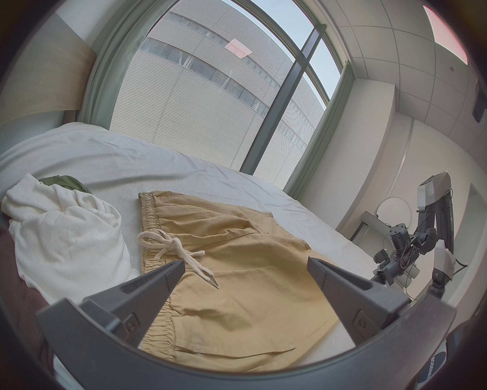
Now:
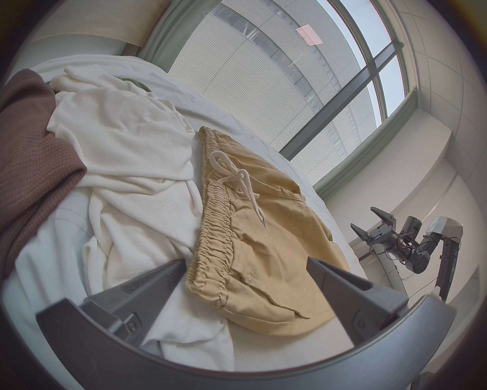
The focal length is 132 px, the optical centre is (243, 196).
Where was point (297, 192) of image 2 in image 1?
[248, 226]
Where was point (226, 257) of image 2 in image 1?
[168, 338]
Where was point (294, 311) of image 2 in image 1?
[267, 354]
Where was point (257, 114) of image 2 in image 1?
[207, 139]
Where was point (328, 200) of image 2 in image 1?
[303, 195]
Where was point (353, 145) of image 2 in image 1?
[309, 134]
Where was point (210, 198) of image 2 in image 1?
hidden
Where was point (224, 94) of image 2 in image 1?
[170, 131]
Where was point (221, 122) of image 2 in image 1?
[165, 171]
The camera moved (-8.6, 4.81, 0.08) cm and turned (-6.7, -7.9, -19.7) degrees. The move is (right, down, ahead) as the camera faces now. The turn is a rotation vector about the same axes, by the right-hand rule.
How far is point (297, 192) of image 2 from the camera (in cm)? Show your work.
Match in image 1: (248, 226)
Lens distortion: small
Without the rotation = (248, 226) rotated by (6.7, 7.9, 19.7) degrees = (258, 214)
Parallax in x = 258 - 297 = -39 px
Pixels from centre = 258 - 243 = 15 px
Depth = (focal length * move right - pixels from centre * move ahead) / parallax = (132 * (-8.6) - 15 * 0.08) / (-39) = (-1135.2 - 1.2) / (-39) = -1136.4 / (-39) = 29.1 cm
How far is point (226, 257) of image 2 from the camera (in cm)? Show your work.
Match in image 1: (168, 338)
Lens distortion: too large to triangulate
Depth ≈ 9.8 cm
